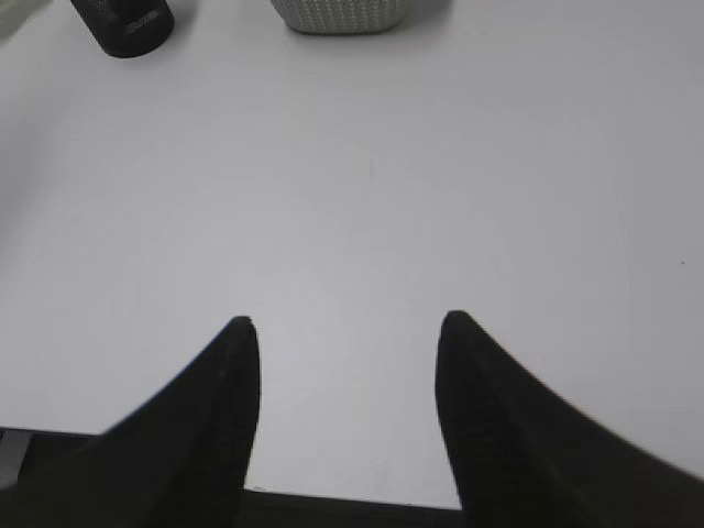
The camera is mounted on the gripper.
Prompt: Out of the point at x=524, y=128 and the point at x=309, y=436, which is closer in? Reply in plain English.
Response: The point at x=309, y=436 is nearer.

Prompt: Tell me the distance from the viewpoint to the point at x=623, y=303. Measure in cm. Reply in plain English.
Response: It's roughly 34.6 centimetres from the lens.

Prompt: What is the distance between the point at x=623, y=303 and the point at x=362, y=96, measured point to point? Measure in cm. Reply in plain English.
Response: roughly 26.0 centimetres

